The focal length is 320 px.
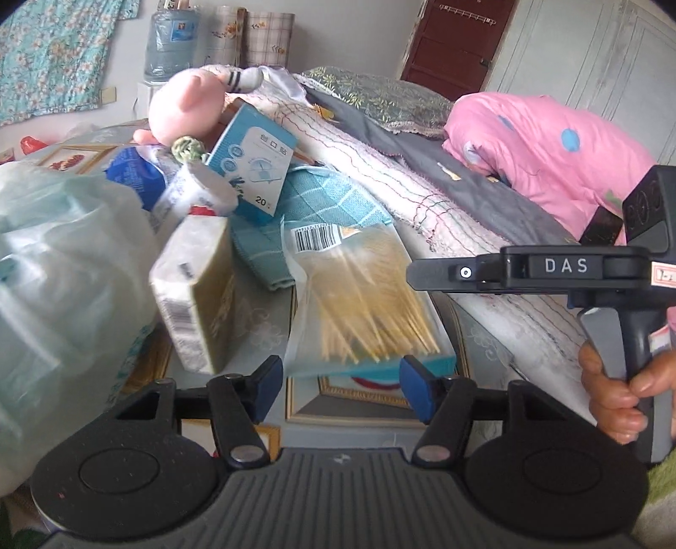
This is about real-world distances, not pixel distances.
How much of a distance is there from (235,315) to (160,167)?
15.7 centimetres

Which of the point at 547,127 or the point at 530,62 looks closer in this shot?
the point at 547,127

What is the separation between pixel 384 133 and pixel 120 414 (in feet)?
1.498

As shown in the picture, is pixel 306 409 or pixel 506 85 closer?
pixel 306 409

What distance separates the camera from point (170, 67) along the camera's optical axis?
108.8 centimetres

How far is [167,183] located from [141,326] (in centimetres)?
14.1

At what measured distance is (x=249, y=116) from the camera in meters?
0.270

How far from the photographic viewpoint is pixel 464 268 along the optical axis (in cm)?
15.5

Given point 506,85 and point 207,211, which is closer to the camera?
point 207,211

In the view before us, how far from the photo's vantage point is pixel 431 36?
6.780 ft

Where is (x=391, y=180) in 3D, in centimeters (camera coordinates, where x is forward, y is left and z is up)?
(30.9, -5.1, 11.2)

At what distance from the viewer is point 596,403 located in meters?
0.146

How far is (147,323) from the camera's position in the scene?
147mm

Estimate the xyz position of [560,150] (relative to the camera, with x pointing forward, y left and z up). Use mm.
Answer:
(527, -484, 311)

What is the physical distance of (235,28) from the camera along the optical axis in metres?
1.200

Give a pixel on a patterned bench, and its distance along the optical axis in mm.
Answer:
(262, 320), 213 mm

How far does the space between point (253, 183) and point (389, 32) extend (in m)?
2.787

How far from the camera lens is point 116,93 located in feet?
3.663
